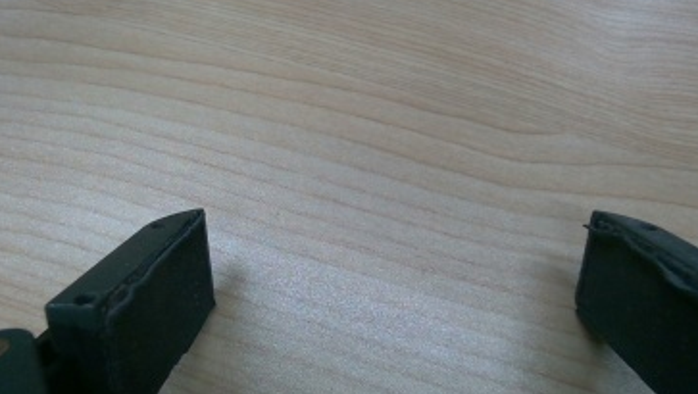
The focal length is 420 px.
1. What's the range from the camera to the spot at column 635, row 147?
11.9cm
2. Distance of the spot at column 462, row 62 from the lens?
13.4cm
3. From the camera, how far is the spot at column 137, row 221?
11.3cm
4. Measured from the camera, is the spot at column 404, row 100 farther than the spot at column 389, row 295? (Y/N)
Y
5. Can you estimate how far the spot at column 12, row 91 is from the spot at column 114, row 160?
4.6cm
